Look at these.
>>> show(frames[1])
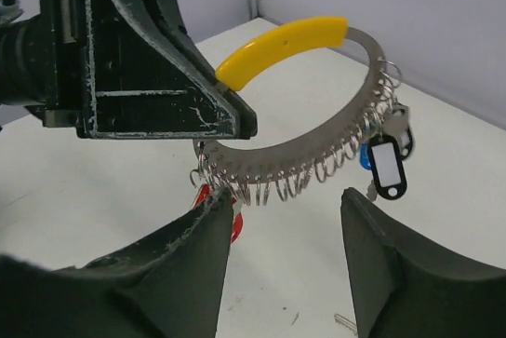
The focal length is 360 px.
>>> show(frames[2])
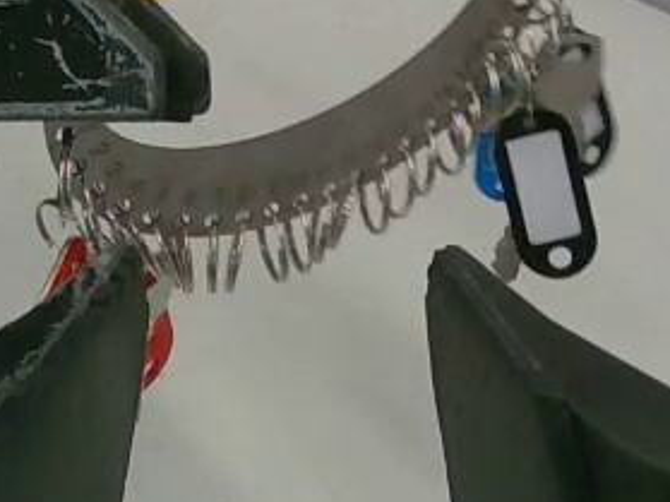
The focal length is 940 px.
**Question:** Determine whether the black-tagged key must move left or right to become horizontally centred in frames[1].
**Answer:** Left

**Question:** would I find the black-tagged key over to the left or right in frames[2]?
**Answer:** Right

